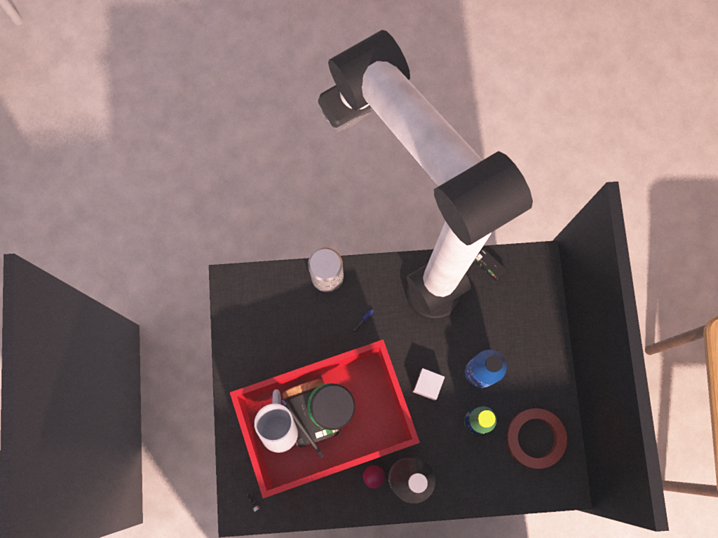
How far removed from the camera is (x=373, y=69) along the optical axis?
119.4 cm

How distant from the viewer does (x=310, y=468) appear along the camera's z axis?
1633 mm

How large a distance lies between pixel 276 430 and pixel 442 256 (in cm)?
51.5

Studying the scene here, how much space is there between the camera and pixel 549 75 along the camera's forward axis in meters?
2.624

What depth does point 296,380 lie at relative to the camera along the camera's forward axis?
164.8cm

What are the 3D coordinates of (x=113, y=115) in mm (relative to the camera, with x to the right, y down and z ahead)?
(-758, -474, 2594)

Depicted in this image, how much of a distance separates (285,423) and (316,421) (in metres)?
0.076

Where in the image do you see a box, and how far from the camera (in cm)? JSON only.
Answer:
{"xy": [489, 264], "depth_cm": 170.0}

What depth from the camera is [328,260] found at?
1599 mm

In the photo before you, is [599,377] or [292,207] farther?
[292,207]

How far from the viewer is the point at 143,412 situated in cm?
240.2

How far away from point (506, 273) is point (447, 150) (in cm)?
69.6

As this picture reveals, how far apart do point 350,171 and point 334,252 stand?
99.0 centimetres

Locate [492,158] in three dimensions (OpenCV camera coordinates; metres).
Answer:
(0.165, -0.136, 1.034)

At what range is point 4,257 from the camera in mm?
1558

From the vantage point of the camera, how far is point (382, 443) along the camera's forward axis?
1.643 metres

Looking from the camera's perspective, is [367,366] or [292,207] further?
[292,207]

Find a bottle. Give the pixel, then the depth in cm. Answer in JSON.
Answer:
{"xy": [411, 480], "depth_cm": 133.9}

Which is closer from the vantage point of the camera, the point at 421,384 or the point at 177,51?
the point at 421,384
